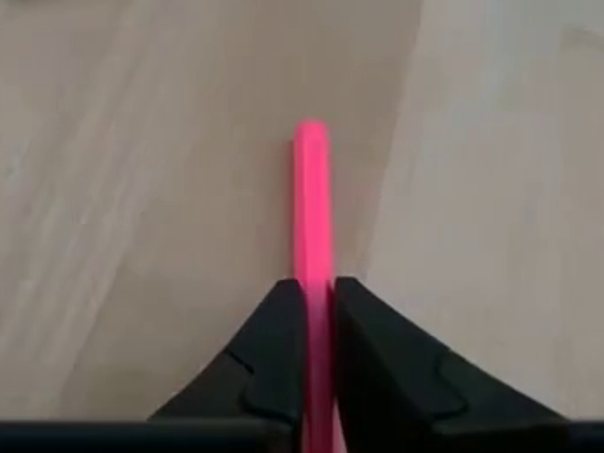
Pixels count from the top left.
(1) The surface at column 417, row 228 or the surface at column 585, row 165: which one is farther away from the camera?
Solution: the surface at column 585, row 165
(2) The surface at column 422, row 371 or the surface at column 14, row 23: which one is farther away from the camera?
Solution: the surface at column 14, row 23
(3) The surface at column 422, row 371 is how far from the surface at column 14, row 23? A rough figure will do.
Solution: ~11 centimeters
(4) From this vantage point, how far off is the surface at column 508, row 376? A rough figure will do.
Solution: ~12 centimeters
(5) What's the straight distance from the surface at column 585, row 165 over to the surface at column 140, row 139? A rough figure will do.
Solution: ~11 centimeters
